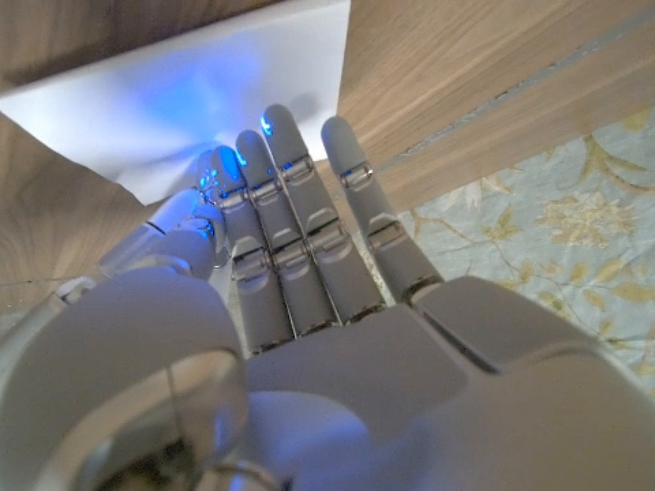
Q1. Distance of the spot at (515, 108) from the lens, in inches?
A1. Approximately 11.5 in.

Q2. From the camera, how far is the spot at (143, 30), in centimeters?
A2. Approximately 11.4 cm.

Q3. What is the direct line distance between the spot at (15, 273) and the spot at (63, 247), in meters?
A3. Approximately 0.108 m.

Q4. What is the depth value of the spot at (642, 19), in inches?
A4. Approximately 8.5 in.

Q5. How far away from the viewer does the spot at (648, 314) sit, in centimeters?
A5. Approximately 42.0 cm.

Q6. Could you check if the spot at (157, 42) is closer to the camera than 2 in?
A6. Nope.

